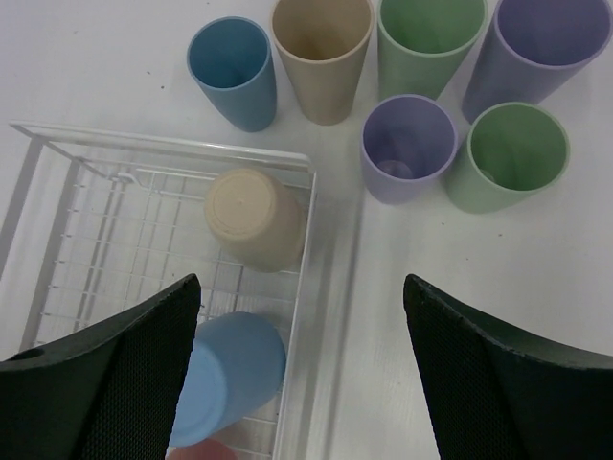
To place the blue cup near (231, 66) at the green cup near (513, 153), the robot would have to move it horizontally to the right in the image.
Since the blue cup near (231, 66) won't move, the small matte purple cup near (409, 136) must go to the left in the image to meet it.
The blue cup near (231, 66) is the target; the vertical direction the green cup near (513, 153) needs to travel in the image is up.
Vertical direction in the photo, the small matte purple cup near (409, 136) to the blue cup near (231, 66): up.
